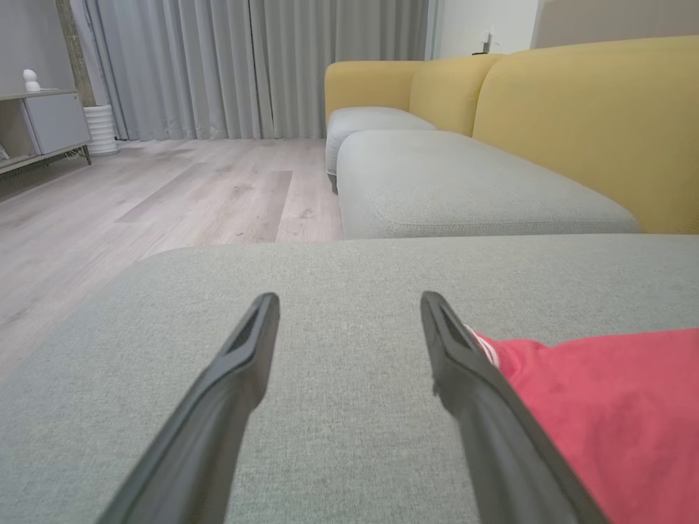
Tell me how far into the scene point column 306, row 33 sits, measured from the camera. 3.24 m.
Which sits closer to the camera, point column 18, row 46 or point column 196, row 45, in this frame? Point column 18, row 46.
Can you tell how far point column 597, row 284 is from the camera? 0.35 m.
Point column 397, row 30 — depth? 3.31 m.
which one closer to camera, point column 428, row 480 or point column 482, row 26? Point column 428, row 480.
